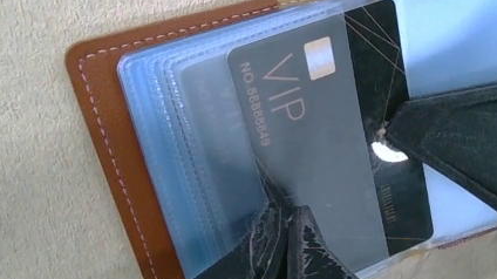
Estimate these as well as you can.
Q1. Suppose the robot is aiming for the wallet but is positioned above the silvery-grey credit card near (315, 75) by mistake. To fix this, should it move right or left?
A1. left

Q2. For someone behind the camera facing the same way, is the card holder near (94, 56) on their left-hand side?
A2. yes

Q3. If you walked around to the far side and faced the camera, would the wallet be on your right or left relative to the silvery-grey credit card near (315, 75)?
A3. right

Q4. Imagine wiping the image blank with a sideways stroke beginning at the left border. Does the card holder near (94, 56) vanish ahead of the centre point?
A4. yes

